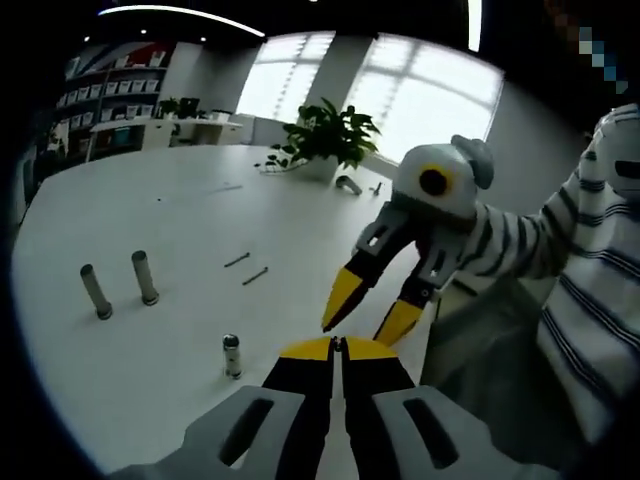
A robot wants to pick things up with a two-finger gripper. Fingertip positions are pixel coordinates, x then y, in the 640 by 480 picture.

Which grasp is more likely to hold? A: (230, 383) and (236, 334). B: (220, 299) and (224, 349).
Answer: A

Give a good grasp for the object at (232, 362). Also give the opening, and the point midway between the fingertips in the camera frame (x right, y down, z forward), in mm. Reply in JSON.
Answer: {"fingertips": [[212, 357], [252, 358]], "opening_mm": 36, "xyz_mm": [-87, 96, 148]}

